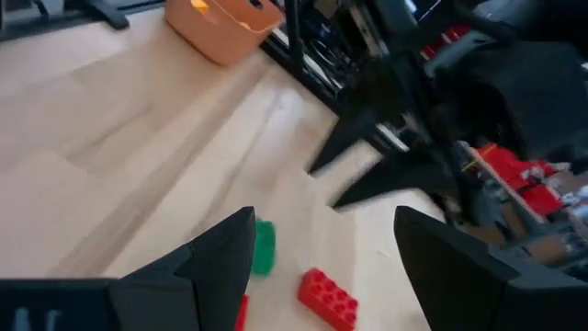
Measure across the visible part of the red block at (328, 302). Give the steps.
Physical size ≈ 3.4 cm
Edge pixels: (319, 314), (339, 288)
Size in pixels = √((339 - 319)² + (314 - 288)²) = 33 px
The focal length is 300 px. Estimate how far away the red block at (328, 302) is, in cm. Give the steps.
Distance = focal length × physical size / size in pixels = 300 × 3.4 / 33 = 30.9 cm
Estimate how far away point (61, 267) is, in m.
0.189
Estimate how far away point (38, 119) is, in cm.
23.6
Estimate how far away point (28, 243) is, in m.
0.185
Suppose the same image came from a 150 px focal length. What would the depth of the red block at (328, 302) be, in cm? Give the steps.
Distance = focal length × physical size / size in pixels = 150 × 3.4 / 33 = 15.5 cm
